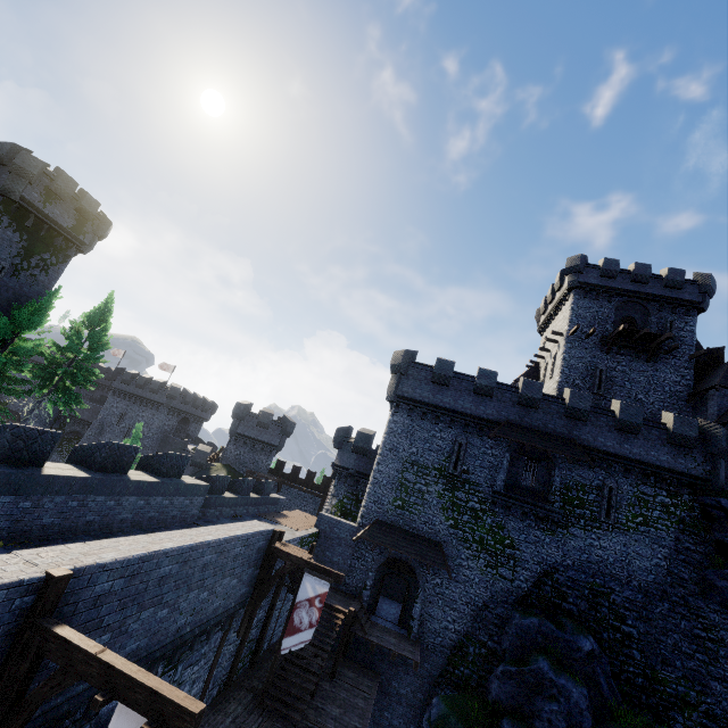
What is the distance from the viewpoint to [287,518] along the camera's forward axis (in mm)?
24578

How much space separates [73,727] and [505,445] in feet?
76.0

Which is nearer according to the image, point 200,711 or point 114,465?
point 200,711

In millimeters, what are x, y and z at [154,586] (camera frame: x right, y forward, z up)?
(-5072, 8797, -5374)

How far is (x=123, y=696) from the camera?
5.28 meters

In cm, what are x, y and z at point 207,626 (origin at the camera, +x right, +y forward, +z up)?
(-512, 1192, -859)

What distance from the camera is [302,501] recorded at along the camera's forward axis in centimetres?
3991

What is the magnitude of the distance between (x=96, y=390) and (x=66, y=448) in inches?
398

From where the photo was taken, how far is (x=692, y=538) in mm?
21156

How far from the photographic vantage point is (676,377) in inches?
1165

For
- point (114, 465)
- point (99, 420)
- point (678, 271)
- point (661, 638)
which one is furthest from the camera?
point (99, 420)

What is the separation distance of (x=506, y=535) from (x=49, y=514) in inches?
894

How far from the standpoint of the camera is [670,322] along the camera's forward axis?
30.9 m

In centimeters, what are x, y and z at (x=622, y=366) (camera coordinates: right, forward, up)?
(2169, 3052, -24)

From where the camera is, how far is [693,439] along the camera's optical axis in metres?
22.2

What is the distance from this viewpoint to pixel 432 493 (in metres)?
24.3

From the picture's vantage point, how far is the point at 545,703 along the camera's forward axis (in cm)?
1672

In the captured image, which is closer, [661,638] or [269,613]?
[269,613]

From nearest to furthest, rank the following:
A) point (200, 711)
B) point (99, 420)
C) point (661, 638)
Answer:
point (200, 711), point (661, 638), point (99, 420)

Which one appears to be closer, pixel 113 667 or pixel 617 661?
pixel 113 667

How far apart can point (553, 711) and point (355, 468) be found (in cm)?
1787

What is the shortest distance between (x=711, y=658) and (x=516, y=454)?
13228 mm

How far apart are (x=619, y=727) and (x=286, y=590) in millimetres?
16733
